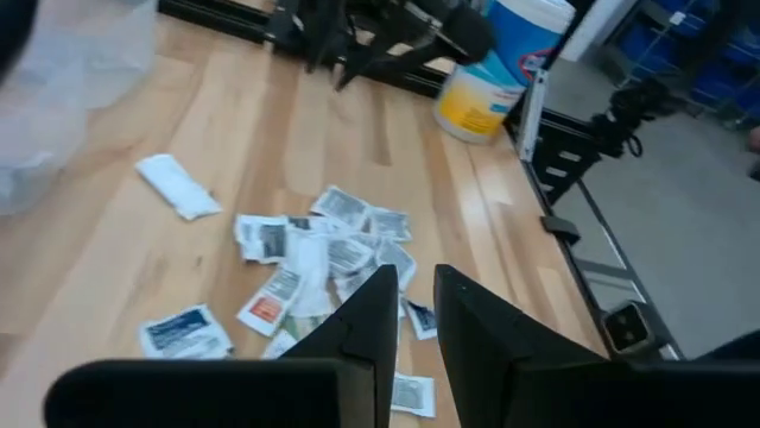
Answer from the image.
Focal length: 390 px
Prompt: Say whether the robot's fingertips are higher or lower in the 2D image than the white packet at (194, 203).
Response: lower

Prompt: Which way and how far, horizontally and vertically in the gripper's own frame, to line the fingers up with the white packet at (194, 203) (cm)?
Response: left by 18.1 cm / down by 5.1 cm

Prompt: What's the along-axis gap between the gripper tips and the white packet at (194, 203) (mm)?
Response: ~231 mm

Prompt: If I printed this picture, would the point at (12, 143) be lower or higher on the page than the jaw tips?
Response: higher

